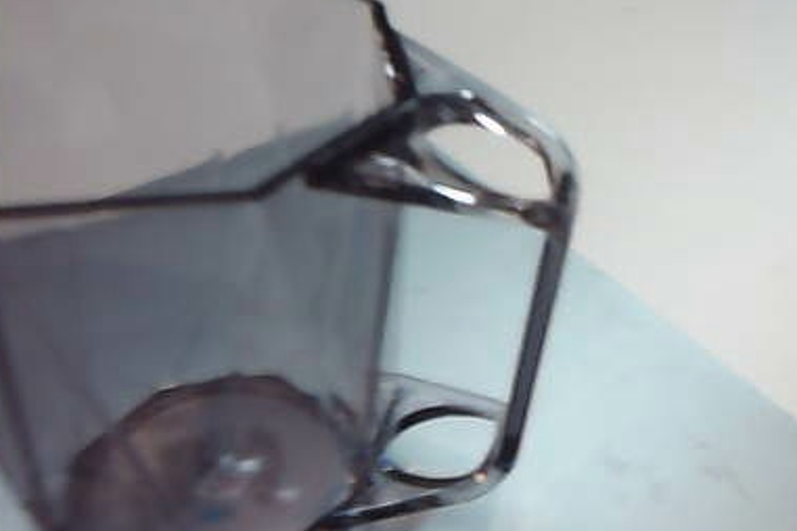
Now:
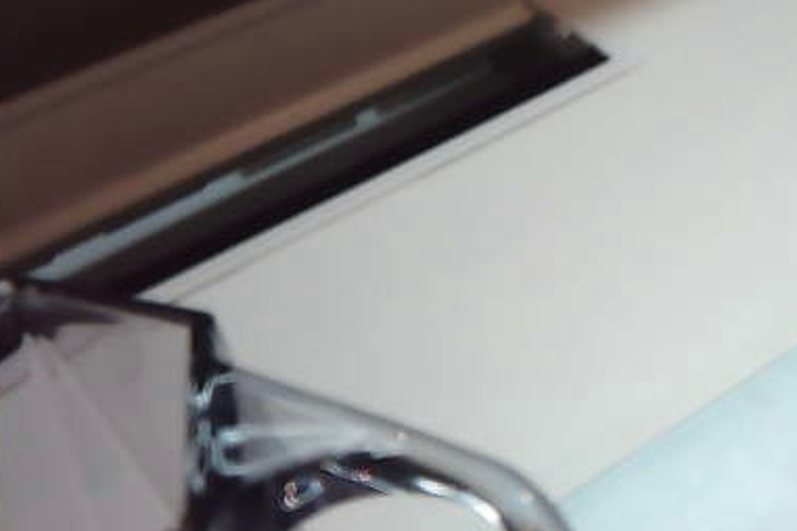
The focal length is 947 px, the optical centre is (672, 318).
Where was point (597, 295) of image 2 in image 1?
out of view
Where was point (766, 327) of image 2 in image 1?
hidden
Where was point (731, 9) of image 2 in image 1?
out of view
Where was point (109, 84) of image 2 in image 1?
out of view
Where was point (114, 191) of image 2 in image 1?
out of view
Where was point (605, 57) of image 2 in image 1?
out of view
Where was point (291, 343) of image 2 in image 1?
out of view
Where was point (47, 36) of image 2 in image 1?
out of view
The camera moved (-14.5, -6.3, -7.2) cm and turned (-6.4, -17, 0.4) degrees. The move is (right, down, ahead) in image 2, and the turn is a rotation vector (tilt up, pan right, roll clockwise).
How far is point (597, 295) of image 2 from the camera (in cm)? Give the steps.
Same point in image 1: out of view, so can't triangulate
Depth ~ 41.0 cm
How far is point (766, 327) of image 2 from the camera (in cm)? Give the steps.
Same point in image 1: hidden, so can't triangulate
Depth ~ 39.3 cm
